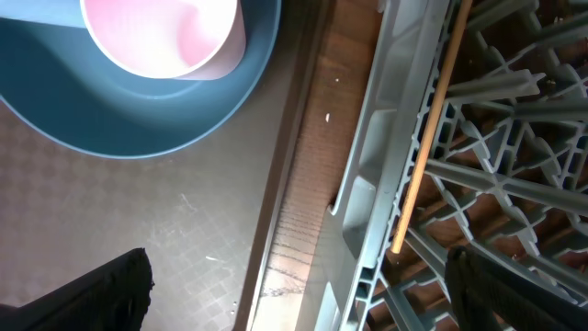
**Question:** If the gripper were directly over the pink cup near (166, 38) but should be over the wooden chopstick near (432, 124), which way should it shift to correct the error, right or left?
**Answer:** right

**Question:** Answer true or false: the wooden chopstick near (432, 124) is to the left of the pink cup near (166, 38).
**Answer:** false

